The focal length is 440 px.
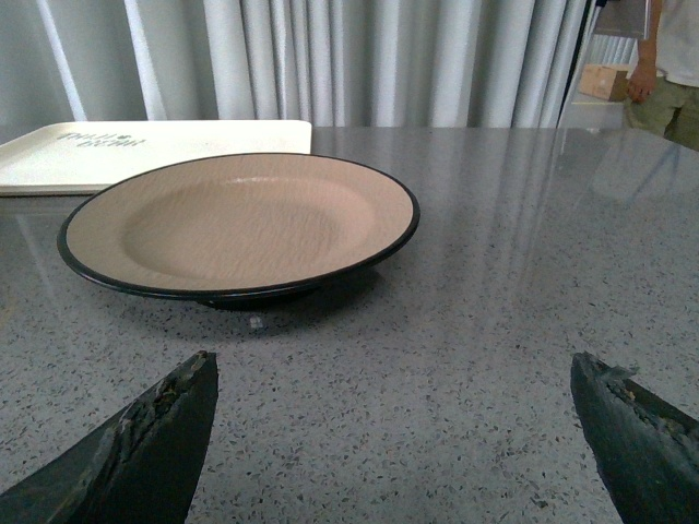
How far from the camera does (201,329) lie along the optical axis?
9.83 inches

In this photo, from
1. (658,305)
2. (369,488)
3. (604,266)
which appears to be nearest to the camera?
(369,488)

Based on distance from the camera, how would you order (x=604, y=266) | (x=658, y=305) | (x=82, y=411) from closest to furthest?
(x=82, y=411), (x=658, y=305), (x=604, y=266)

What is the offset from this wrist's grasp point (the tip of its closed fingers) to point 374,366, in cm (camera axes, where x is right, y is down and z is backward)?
(0.5, 2.9, -12.6)

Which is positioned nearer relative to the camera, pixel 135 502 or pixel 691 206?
pixel 135 502

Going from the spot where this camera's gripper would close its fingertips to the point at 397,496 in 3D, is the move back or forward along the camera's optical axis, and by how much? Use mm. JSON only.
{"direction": "forward", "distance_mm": 66}

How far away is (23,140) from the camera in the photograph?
1.847 ft

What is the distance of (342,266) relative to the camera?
0.740ft

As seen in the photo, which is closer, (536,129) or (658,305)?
(658,305)

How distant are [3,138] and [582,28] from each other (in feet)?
2.843

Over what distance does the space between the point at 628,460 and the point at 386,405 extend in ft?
0.435

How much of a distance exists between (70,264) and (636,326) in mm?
320

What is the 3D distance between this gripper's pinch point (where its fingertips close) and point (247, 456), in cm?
10.9

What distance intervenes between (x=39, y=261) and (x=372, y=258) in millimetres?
254

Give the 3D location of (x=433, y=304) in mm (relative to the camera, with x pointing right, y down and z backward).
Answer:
(53, 23, -276)

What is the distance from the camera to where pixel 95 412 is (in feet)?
0.650

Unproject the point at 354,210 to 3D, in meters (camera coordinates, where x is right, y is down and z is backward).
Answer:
(0.003, -0.042, -0.321)

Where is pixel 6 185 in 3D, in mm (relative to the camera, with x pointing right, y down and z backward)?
(-341, -82, -428)

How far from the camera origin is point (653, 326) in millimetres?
262

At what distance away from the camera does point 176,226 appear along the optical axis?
0.307m

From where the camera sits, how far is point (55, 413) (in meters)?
0.197

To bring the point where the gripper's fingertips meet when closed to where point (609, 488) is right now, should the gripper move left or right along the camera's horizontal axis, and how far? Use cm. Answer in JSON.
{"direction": "right", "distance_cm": 4.4}

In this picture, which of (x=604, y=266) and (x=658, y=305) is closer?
(x=658, y=305)

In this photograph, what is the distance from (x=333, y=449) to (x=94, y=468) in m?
0.131

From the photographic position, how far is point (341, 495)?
166 mm

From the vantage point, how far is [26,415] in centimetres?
19.6

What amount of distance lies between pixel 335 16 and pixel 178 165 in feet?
1.303
